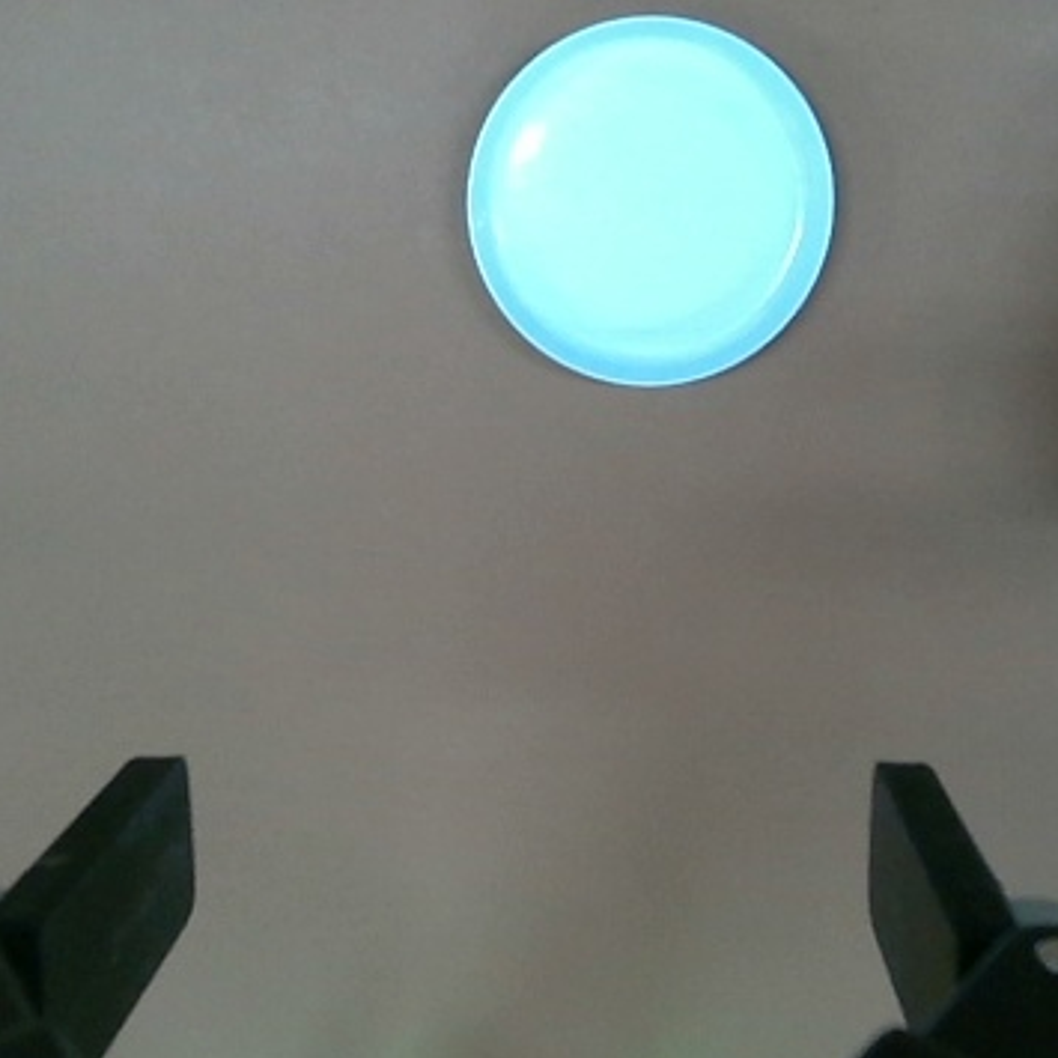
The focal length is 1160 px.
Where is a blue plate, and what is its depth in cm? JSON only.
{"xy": [648, 183], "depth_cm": 59.4}
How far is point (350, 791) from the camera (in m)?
0.660
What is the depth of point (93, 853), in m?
0.124
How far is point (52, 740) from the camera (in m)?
0.660
